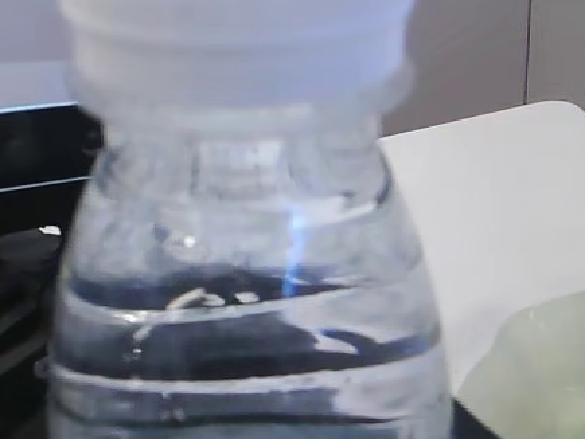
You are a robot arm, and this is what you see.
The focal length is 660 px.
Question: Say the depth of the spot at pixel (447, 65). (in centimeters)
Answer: 133.0 centimeters

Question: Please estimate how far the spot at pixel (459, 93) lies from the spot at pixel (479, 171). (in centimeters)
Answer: 72.3 centimeters

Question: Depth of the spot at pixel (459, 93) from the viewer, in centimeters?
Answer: 137.5 centimeters

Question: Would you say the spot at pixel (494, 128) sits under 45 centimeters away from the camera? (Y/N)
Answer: N

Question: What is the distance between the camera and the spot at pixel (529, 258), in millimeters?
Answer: 586 millimeters

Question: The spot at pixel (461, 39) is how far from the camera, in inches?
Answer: 51.4 inches

